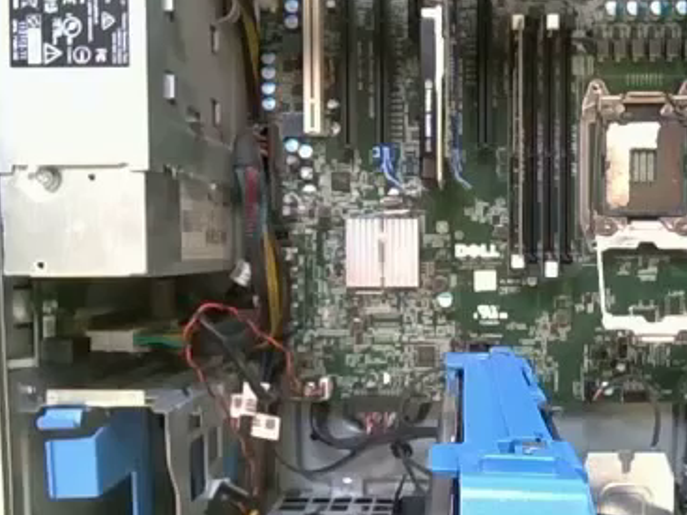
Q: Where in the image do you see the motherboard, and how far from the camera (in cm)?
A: 583,178, 43.7 centimeters
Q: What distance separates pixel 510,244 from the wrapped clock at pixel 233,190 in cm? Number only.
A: Not in frame.
